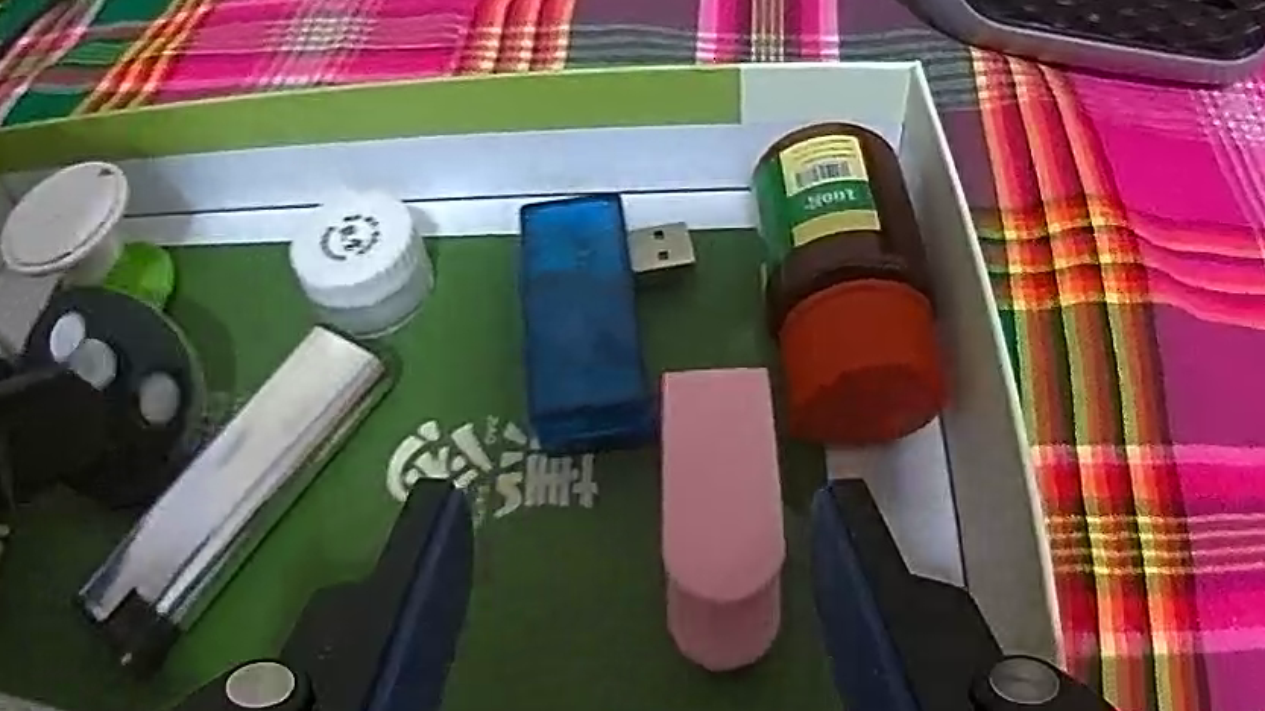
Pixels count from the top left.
* **width across the white cap at <359, 252>:** 0.027 m.
* **the silver bar at <252, 480> distance to camera:** 0.159 m.
* **shallower of the green-rimmed tray at <366, 108> and the pink case at <723, 511>:** The pink case.
* **the pink case at <723, 511> width:** 0.018 m.
* **breadth of the blue USB stick at <586, 313>:** 0.021 m.
* **more remote of the red cap at <861, 365> and the white lid at <63, 214>:** The white lid.
